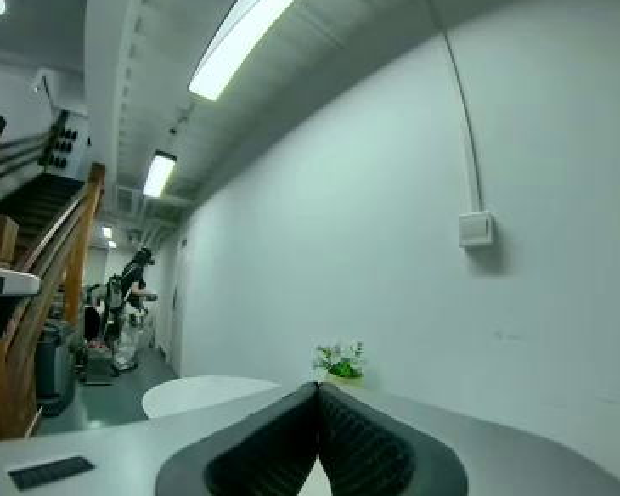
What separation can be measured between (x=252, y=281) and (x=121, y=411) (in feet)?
6.085

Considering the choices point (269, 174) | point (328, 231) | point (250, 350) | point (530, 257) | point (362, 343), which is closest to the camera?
point (530, 257)

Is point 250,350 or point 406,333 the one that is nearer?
point 406,333

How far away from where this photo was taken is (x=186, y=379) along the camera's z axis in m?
0.908

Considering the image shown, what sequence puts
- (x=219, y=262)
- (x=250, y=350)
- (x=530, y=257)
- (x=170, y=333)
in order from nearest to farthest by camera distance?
(x=530, y=257) < (x=250, y=350) < (x=219, y=262) < (x=170, y=333)

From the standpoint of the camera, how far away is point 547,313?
0.439m

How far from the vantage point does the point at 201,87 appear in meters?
1.262

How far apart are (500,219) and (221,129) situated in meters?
2.338

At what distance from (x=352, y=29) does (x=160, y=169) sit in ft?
6.695

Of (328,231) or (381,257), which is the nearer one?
(381,257)

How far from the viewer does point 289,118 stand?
162.9 centimetres

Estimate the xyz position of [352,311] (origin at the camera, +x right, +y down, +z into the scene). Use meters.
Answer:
(0.154, 0.232, 0.906)

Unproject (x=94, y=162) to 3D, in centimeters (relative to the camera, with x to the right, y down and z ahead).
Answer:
(-247.7, -100.8, 241.0)

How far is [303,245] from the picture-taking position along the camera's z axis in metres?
1.226

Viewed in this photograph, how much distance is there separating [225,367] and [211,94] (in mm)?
1800

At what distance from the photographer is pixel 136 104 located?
1.832 meters

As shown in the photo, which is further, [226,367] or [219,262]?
[219,262]

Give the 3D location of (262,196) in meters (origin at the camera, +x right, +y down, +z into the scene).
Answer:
(-0.320, -0.349, 1.698)

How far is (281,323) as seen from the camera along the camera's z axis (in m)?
1.251

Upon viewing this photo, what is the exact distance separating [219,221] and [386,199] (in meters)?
1.837

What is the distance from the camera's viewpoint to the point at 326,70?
139.0 centimetres

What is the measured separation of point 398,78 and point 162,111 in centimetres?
199.2

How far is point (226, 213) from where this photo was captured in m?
2.224
